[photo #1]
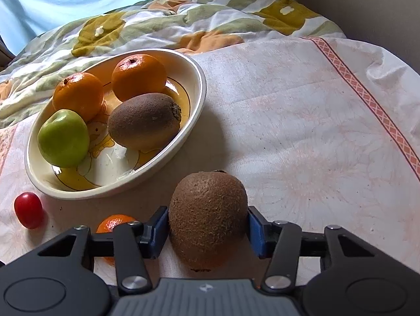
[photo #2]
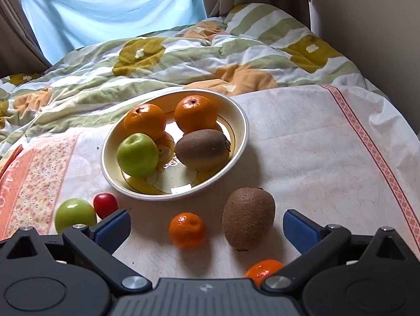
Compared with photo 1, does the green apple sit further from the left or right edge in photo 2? left
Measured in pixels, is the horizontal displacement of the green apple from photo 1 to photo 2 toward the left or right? right
